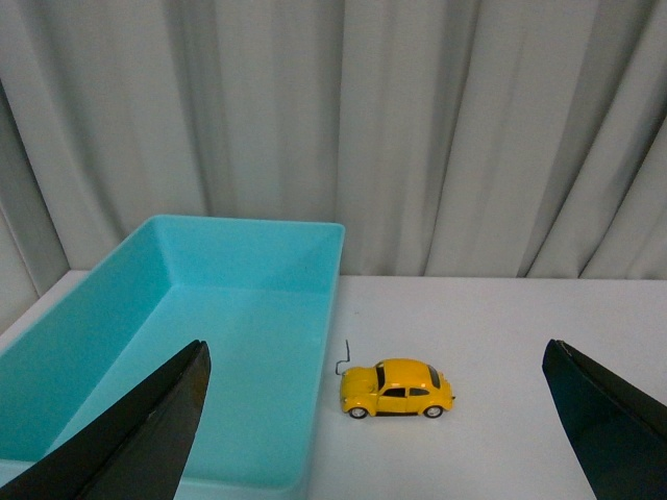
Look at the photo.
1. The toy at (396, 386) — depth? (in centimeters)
roughly 37.0 cm
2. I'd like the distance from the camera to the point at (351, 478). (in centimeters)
roughly 33.9 cm
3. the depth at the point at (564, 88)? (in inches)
roughly 17.4 in
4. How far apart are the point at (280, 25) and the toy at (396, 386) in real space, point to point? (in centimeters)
roughly 36.6 cm
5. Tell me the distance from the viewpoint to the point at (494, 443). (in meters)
roughly 0.369 m
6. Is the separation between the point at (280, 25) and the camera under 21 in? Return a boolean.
true
